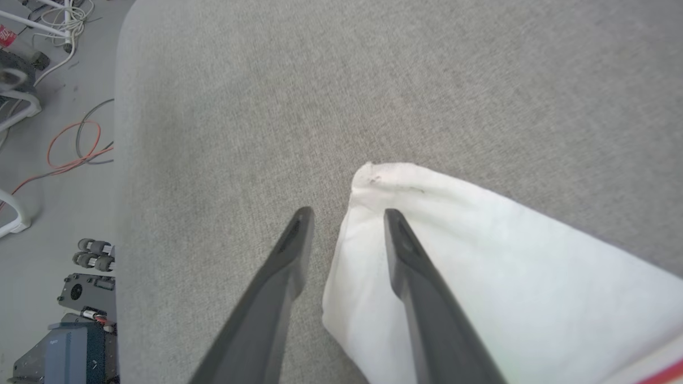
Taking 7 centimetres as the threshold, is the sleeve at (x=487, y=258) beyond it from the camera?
yes
